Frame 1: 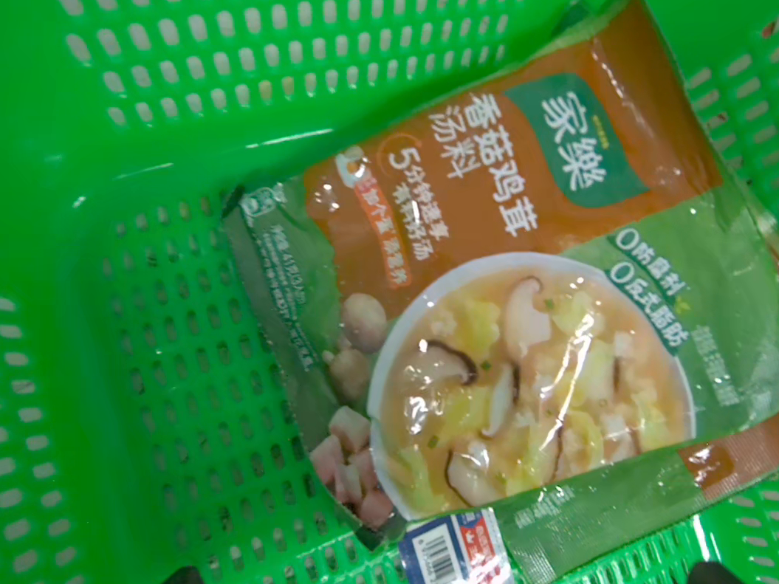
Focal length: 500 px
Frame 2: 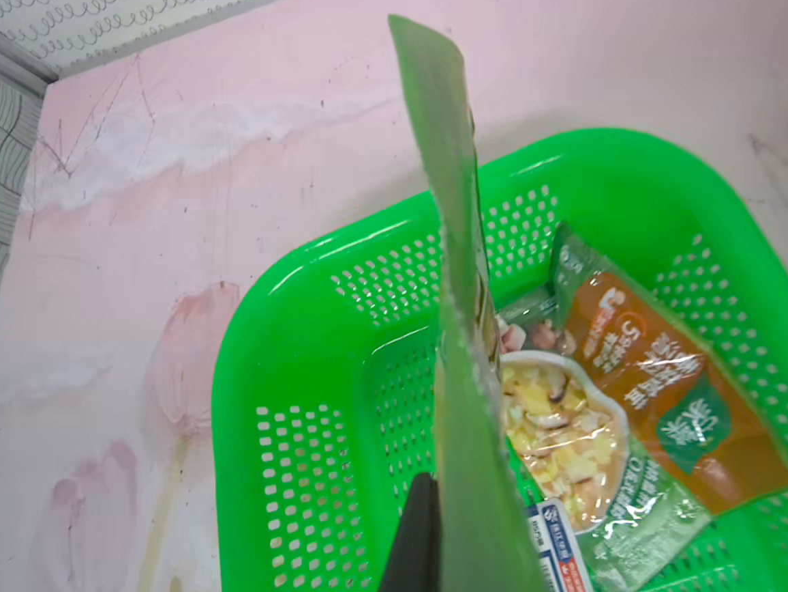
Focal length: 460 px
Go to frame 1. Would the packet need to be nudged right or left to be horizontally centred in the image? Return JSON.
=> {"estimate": "left"}
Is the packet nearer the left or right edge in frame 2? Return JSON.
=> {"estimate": "right"}
